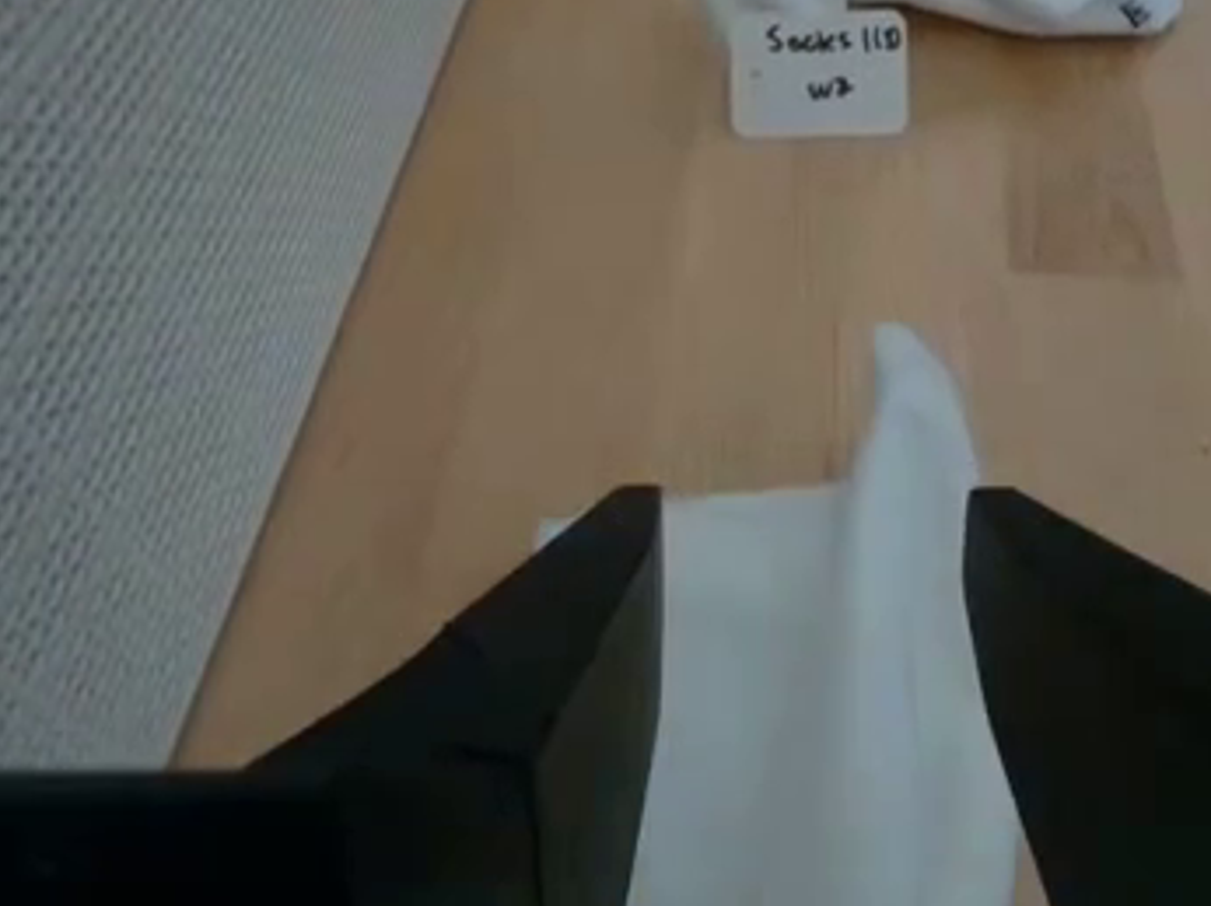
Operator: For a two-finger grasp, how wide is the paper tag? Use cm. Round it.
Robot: 5
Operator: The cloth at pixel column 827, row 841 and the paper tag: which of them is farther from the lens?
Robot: paper tag
